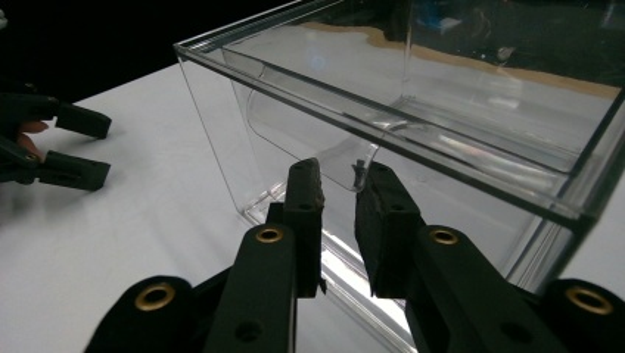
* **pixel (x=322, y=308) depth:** 162 millimetres
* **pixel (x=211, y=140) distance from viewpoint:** 172 millimetres
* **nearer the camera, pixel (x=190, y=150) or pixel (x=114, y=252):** pixel (x=114, y=252)
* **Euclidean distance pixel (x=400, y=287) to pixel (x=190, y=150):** 242 millimetres
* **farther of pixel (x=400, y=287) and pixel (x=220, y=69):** pixel (x=220, y=69)
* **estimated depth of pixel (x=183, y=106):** 344 millimetres
